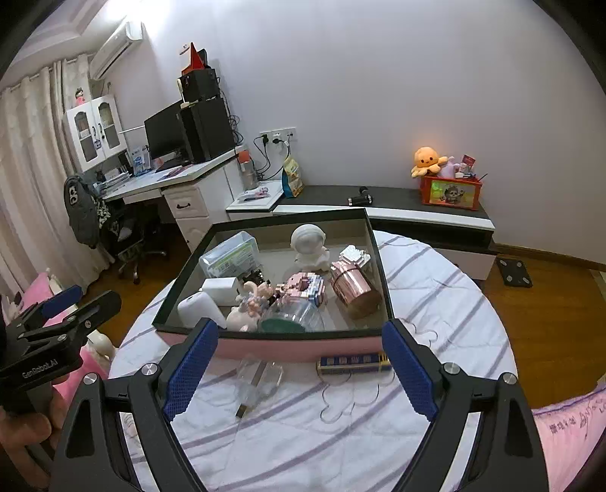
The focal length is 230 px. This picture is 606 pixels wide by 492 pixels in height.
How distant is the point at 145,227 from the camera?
5.264ft

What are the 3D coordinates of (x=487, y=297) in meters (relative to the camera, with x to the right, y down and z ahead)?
(1.051, 0.210, 0.973)

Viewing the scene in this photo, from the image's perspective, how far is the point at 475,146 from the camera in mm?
912

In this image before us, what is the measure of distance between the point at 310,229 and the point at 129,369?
0.34 m

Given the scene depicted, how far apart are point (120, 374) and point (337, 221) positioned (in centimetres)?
42.6

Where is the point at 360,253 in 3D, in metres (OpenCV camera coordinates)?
(0.086, -0.009, 0.318)

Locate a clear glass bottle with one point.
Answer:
[258, 382]

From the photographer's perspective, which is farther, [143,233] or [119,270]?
[119,270]

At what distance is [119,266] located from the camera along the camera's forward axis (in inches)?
74.47

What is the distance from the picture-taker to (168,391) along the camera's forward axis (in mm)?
61

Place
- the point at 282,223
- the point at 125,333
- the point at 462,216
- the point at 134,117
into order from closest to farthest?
the point at 282,223 → the point at 462,216 → the point at 125,333 → the point at 134,117

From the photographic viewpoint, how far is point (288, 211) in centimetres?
120.4

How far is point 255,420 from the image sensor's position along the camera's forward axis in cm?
19.2

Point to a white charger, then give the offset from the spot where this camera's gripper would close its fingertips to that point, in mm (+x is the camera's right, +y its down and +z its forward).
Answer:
(222, 290), offset (-102, 4, 167)

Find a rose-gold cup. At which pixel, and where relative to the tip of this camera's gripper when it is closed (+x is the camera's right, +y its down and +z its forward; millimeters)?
(352,290), offset (59, -3, 123)

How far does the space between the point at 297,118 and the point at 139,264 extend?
1846mm

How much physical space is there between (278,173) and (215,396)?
1432 mm

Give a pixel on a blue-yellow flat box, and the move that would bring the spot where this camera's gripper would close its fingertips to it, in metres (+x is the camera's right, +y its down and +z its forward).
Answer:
[354,361], offset (0.055, 0.066, 0.084)

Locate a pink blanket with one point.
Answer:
(568, 428)

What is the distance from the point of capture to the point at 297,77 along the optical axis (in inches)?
40.32

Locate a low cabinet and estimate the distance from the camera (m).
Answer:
(417, 211), 1.007 m

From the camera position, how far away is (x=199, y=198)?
112.1cm

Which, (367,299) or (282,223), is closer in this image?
(367,299)
